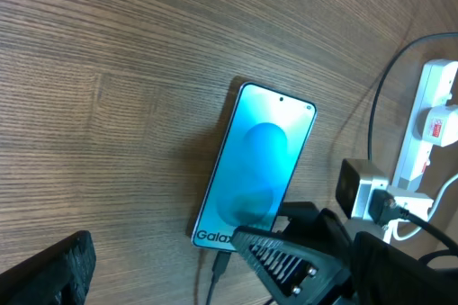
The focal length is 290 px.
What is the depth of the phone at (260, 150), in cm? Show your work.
Physical span ≈ 14.3 cm
Edges: (228, 250), (280, 93)
Span in the image = √((280 - 228)² + (250 - 93)²) = 165 px
Depth = focal length × physical span / span in the image = 290 × 14.3 / 165 = 25.1 cm
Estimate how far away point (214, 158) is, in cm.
23.7
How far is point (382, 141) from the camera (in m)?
0.39
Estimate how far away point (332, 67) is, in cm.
28.0
